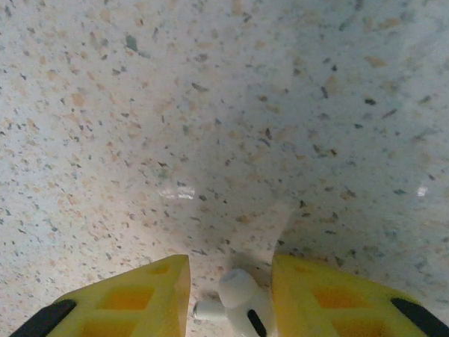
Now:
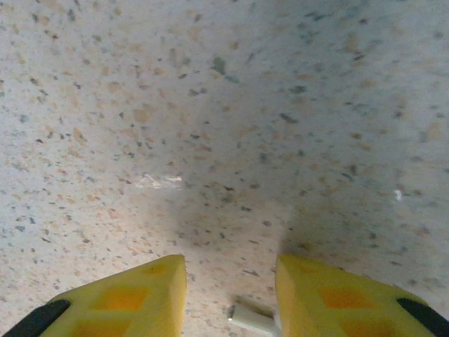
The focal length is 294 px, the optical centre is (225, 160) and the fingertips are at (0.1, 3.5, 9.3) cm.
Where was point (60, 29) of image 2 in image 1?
[2, 25]
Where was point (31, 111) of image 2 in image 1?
out of view
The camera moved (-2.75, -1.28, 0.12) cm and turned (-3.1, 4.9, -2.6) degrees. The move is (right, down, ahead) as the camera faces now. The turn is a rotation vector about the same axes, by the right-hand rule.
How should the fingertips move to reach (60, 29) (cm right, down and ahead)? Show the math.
Same point in image 1: (2, 25)
Lens distortion: small
With the camera's turn undone = (2, 25) rotated by (3.1, -4.9, 2.6) degrees = (-40, -17)
Parallax in x = -40 − 60 = -100 px
Pixels from centre = -40 − 225 = -265 px
Depth = (focal length × move right − pixels from centre × move ahead) ÷ parallax = (294 × (-2.75) − (-265) × 0.12) ÷ (-100) = (-808.5 − (-31.8)) ÷ (-100) = -776.7 ÷ (-100) = 7.8 cm
Right of the camera = (x − centre x) × depth ÷ focal length = (60 − 225) × 7.8 ÷ 294 = -4.4 cm
Down from the camera = (y − centre y) × depth ÷ focal length = (29 − 160) × 7.8 ÷ 294 = -3.5 cm
Offset = (right, down, depth) − fingertips = (-4.4, -3.5, 7.8) − (0.1, 3.5, 9.3) = (-4.5, -7.0, -1.5) cm
Would closing now pinch that exact spot? no
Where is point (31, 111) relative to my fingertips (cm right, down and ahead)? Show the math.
Same point in image 1: out of view, so can't triangulate
Depth ≈ 9.0 cm
Right of the camera = (x − centre x) × depth ÷ focal length = (31 − 225) × 9.0 ÷ 294 = -5.9 cm
Down from the camera = (y − centre y) × depth ÷ focal length = (111 − 160) × 9.0 ÷ 294 = -1.5 cm
Offset = (right, down, depth) − fingertips = (-5.9, -1.5, 9.0) − (0.1, 3.5, 9.3) = (-6.0, -5.0, -0.3) cm
Would closing now pinch that exact spot? no
